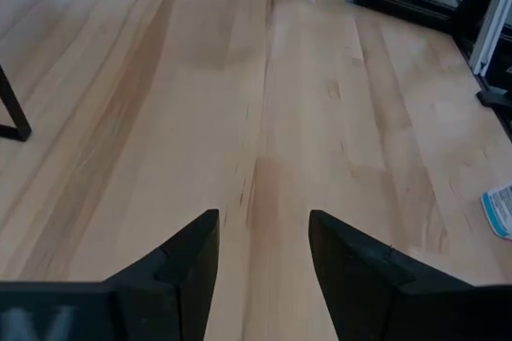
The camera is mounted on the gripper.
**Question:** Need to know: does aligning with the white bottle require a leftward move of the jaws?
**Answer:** no

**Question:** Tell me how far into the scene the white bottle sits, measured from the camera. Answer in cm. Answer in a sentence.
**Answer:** The white bottle appears at a camera distance of 28.3 cm.

